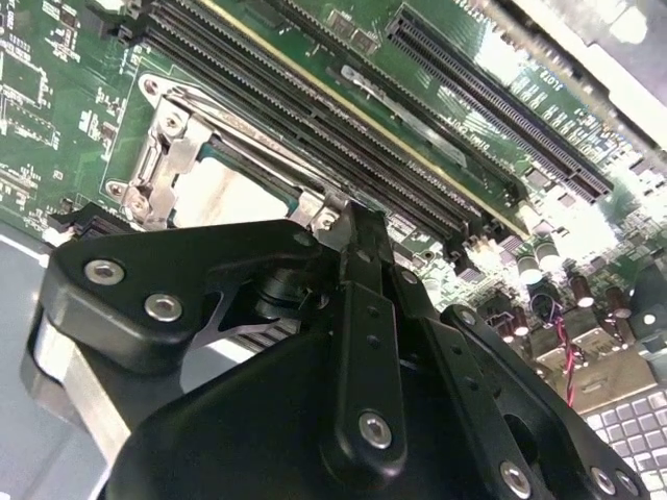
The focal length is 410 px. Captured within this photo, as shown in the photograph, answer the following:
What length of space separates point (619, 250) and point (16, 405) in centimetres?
25.7

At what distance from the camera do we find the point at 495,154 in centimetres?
14.6

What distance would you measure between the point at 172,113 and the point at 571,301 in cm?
18.3

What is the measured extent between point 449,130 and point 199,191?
0.327 feet

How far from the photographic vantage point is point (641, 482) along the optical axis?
81 mm

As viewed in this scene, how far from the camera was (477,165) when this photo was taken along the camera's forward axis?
0.139m

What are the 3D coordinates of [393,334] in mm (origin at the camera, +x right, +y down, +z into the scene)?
(13, 18, 87)

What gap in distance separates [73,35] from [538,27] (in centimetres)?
15.4

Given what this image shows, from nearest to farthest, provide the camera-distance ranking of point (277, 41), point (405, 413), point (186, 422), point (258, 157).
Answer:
point (186, 422) < point (405, 413) < point (277, 41) < point (258, 157)

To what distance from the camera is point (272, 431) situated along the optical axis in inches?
2.47

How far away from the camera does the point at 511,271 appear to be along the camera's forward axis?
0.583 ft

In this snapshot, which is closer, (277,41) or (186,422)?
(186,422)

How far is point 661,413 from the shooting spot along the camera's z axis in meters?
0.148

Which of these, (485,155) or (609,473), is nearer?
(609,473)

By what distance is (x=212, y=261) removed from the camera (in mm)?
87

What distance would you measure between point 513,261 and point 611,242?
0.037 meters

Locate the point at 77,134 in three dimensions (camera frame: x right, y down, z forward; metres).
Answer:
(-0.106, -0.047, 0.170)

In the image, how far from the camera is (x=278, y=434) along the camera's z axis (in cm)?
6.3

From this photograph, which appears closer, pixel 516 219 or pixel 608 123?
pixel 608 123

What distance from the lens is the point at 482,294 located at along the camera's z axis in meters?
0.188

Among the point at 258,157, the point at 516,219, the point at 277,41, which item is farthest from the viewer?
the point at 258,157

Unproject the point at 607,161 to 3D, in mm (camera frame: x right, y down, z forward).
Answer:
(95, -30, 141)

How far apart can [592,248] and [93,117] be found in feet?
0.678
